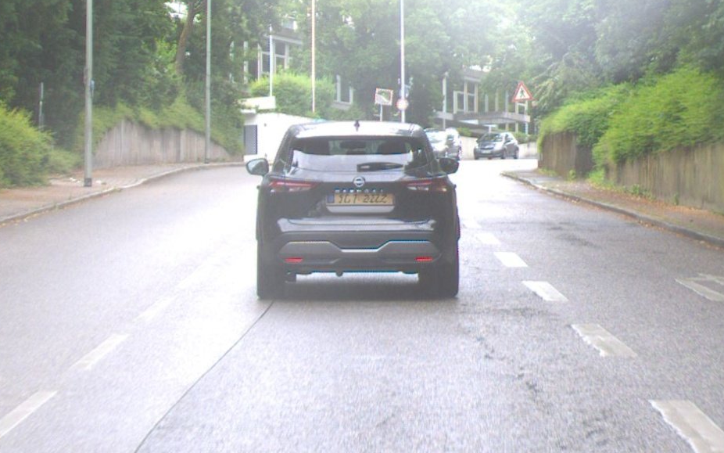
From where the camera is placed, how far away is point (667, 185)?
58532 mm

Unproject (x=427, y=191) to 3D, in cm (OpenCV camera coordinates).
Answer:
(56, -30, 2314)

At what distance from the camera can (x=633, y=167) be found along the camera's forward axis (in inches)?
2581

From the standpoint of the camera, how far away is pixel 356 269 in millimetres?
23186

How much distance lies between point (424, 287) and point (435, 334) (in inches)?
97.9

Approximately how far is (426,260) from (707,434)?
31.1 ft

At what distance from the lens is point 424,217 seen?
23.1m

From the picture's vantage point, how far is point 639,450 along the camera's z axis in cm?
1305

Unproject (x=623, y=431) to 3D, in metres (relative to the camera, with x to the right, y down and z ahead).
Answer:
(1.36, 1.06, 13.94)

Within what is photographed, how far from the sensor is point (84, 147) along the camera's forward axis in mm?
79611

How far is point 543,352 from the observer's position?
62.1ft

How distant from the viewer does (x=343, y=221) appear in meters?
23.1

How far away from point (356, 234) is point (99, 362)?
4.97 meters

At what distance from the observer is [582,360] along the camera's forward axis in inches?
715

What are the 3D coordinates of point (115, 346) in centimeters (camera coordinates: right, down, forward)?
(-185, 89, 2014)
